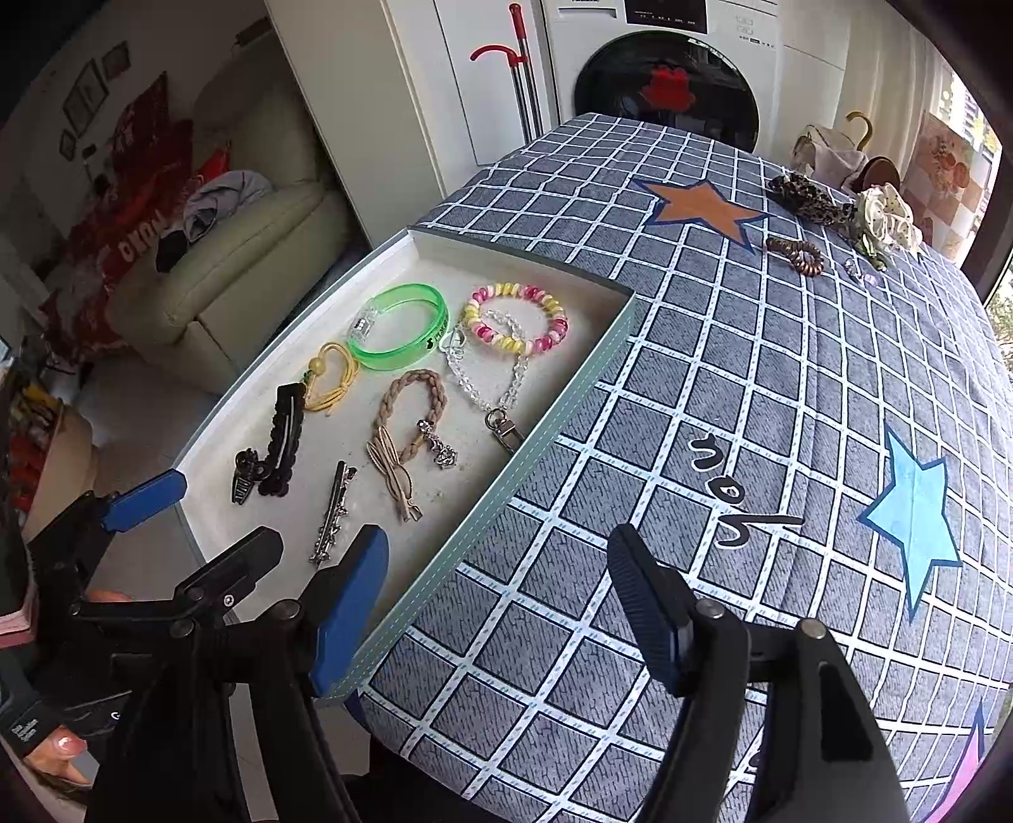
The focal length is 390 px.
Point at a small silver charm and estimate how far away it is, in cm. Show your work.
Pixel: (444, 455)
Edge pixels: (417, 426), (453, 465)
Apparent size = √((453 - 417)² + (465 - 426)²) = 53 px
True size ≈ 3.1 cm
Depth = focal length · true size / apparent size = 390 · 3.1 / 53 = 22.8 cm
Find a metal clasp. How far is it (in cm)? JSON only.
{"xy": [501, 427], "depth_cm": 21.6}
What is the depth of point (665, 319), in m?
0.24
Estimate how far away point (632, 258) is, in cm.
27.7
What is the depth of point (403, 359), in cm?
24.7
